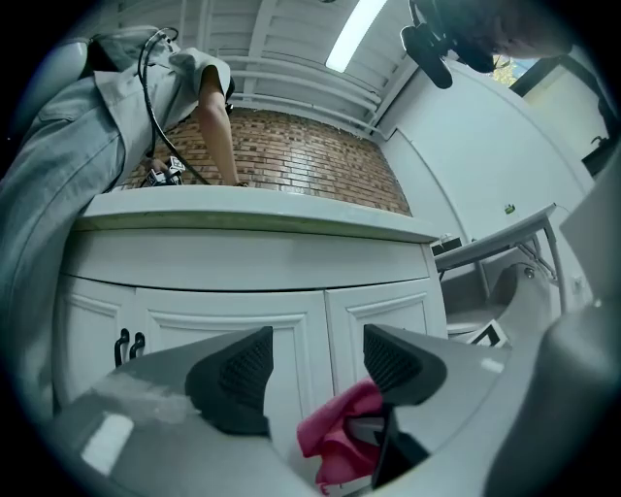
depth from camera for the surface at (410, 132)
around 45.0 inches
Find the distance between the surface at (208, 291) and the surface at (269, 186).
around 32.8 inches
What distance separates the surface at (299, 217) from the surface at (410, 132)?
around 73.6 inches
